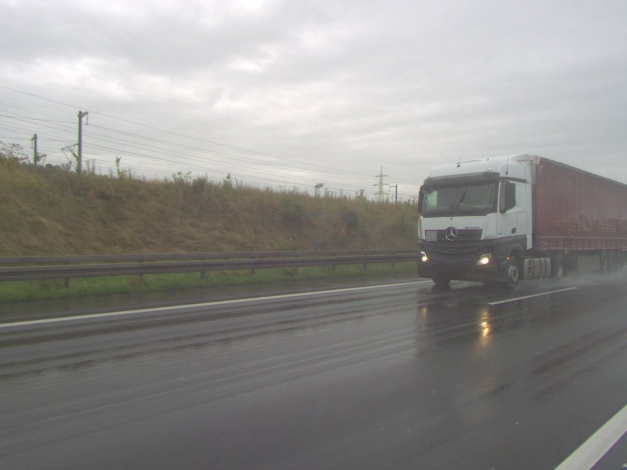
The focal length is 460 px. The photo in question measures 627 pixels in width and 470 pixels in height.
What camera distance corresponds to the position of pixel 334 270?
17.7m

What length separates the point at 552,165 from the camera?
15.9 m

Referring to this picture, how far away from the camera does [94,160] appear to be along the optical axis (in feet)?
66.5

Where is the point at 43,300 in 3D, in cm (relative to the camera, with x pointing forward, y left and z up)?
(1018, 625, -147)

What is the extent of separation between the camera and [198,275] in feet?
45.5

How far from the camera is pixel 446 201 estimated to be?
15.9 metres

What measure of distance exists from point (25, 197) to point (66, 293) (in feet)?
24.5

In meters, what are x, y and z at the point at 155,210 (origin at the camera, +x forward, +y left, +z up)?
(18.91, 6.64, 0.97)

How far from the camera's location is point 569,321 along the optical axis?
28.1 ft

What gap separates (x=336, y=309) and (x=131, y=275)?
6146 millimetres

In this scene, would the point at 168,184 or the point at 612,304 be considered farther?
the point at 168,184

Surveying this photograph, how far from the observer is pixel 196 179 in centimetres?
2255

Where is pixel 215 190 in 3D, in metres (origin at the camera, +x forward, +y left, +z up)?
(23.86, 5.15, 2.24)

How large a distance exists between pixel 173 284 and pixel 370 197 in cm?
2433

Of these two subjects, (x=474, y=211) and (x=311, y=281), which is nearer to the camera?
(x=474, y=211)

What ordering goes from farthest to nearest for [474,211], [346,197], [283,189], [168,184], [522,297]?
[346,197] → [283,189] → [168,184] → [474,211] → [522,297]

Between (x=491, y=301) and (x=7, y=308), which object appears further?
(x=491, y=301)

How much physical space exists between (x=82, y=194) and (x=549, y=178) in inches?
662

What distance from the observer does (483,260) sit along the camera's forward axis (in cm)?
1354

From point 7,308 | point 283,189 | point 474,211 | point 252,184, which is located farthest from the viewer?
point 283,189

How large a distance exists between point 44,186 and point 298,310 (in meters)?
12.5

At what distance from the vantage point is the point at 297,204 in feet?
78.1

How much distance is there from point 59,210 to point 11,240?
2932 millimetres
